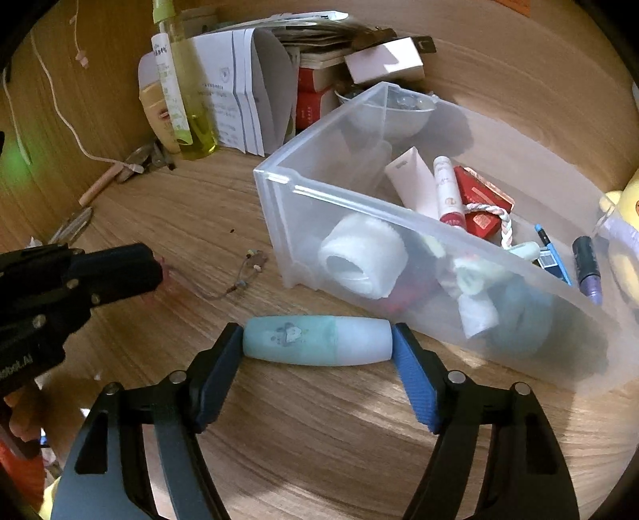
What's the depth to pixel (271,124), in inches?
7.9 inches
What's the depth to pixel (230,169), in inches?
8.6 inches
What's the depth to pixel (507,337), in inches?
3.3 inches
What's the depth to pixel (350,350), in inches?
4.2 inches
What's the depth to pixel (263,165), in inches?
3.1 inches
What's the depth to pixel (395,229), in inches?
2.8 inches
